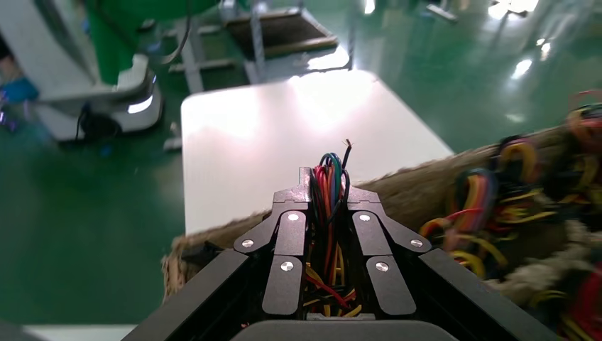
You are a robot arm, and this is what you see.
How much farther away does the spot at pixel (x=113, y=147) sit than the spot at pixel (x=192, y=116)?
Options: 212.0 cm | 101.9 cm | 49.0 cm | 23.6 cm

101.9 cm

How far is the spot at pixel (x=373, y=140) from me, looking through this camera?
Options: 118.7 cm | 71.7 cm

71.7 cm

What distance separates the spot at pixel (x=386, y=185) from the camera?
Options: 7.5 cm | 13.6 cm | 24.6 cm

24.6 cm

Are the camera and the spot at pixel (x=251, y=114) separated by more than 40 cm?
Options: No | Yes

Yes

